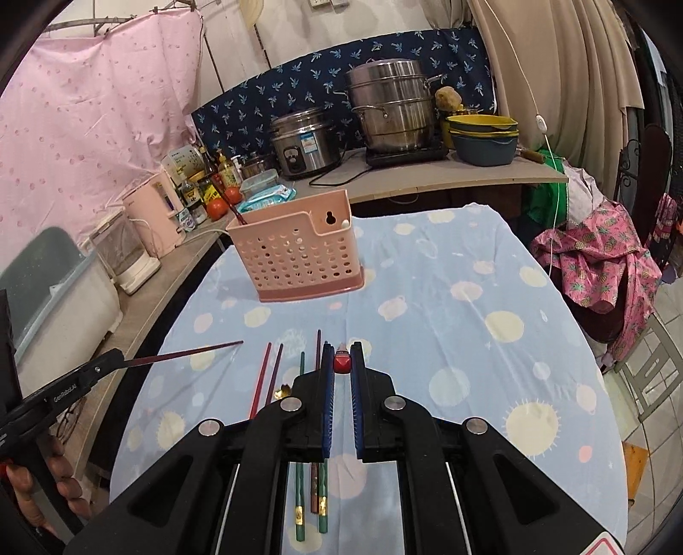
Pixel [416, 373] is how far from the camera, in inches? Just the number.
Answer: 11.0
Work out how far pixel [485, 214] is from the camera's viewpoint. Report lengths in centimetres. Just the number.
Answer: 50.6
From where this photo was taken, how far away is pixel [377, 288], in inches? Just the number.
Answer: 16.0
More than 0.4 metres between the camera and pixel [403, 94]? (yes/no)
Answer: yes
